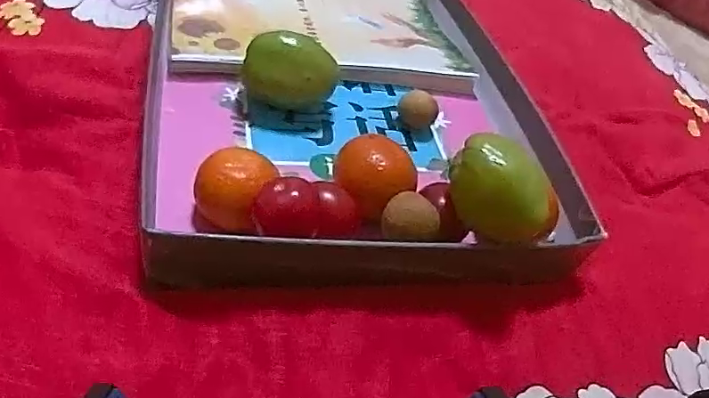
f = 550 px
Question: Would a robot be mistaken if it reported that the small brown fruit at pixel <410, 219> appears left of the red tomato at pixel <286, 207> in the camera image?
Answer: yes

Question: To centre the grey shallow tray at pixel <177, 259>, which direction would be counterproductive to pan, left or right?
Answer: right

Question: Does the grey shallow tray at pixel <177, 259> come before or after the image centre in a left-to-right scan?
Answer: before

